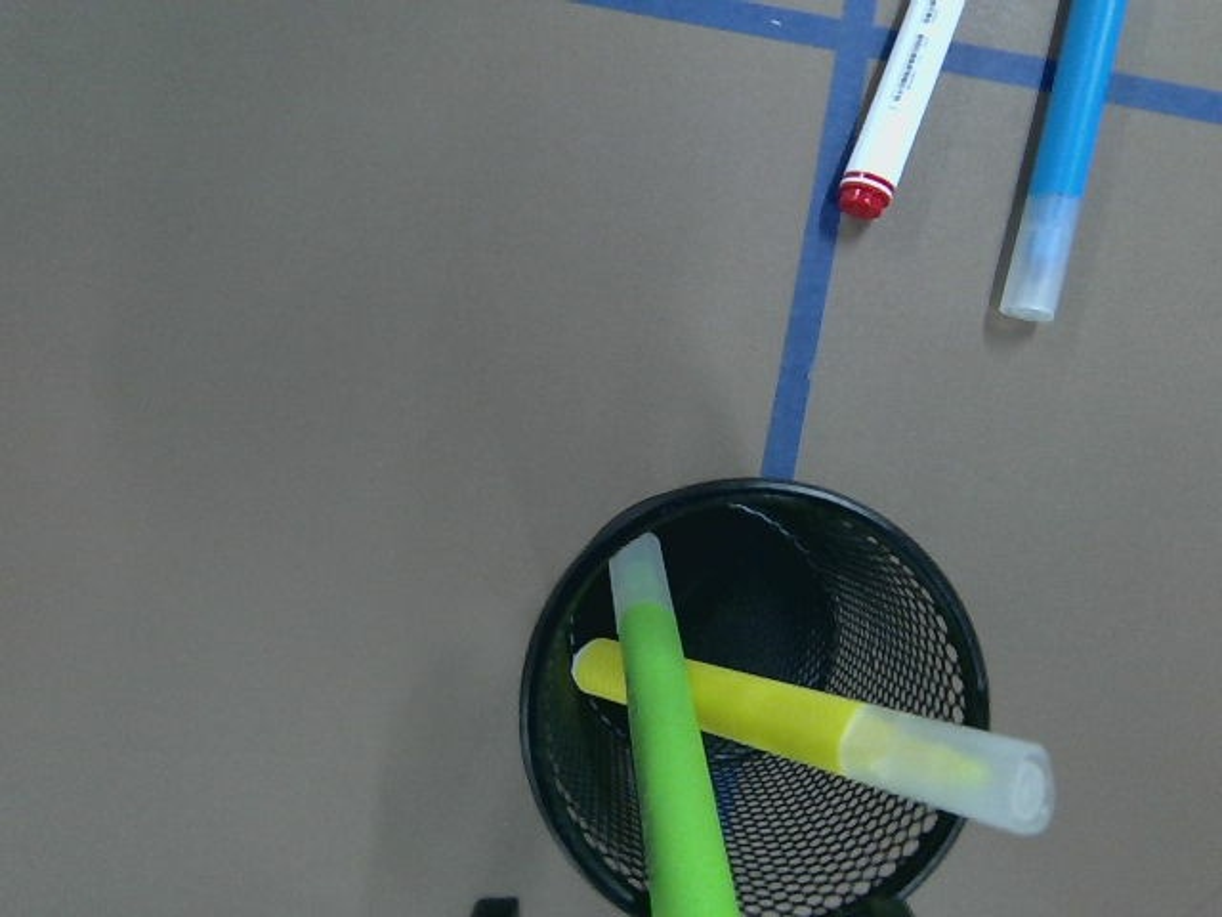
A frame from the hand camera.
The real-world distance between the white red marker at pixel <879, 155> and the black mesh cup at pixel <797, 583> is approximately 12.7cm.
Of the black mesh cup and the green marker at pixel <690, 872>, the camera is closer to the green marker.
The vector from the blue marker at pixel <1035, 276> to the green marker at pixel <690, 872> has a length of 20.4cm.
